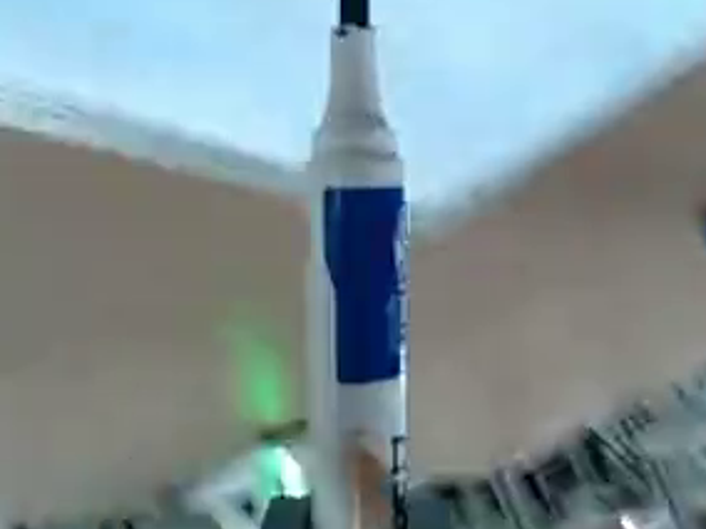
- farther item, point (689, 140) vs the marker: point (689, 140)
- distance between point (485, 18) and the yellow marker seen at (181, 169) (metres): not in the image
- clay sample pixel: no clay sample in view
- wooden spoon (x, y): not in this picture
